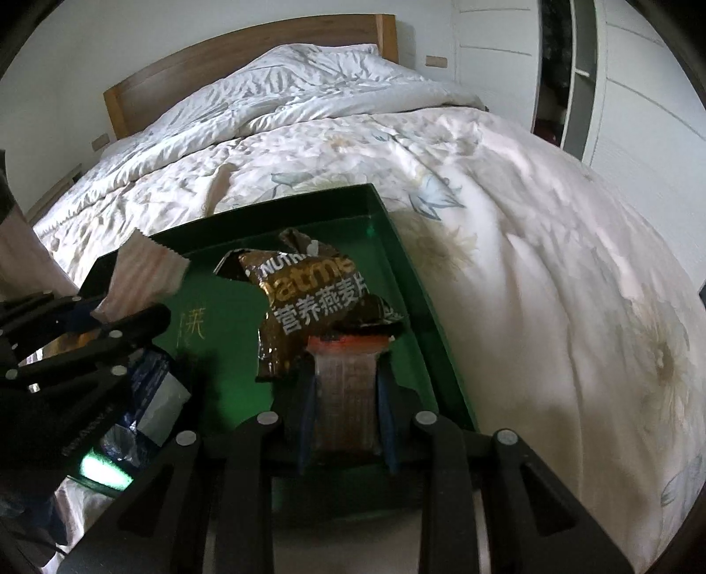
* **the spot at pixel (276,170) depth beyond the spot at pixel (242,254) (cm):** 18.9
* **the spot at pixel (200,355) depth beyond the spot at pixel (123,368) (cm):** 7.2
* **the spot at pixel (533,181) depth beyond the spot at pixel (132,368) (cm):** 16.0
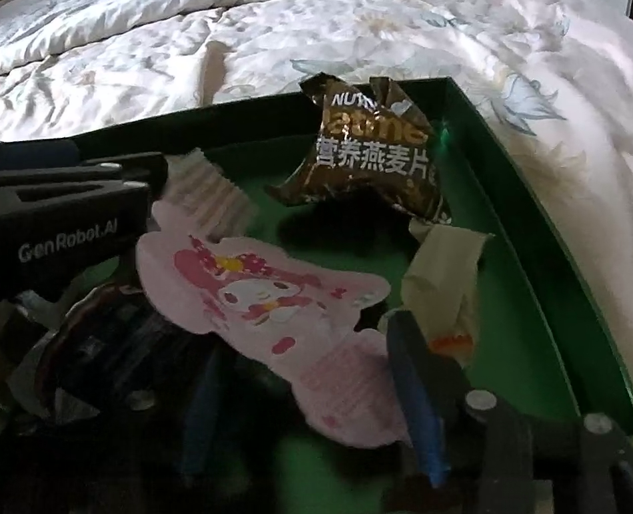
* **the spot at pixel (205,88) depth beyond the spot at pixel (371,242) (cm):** 11.8
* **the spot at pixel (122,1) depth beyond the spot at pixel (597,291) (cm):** 39.1
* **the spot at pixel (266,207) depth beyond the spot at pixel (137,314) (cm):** 8.1
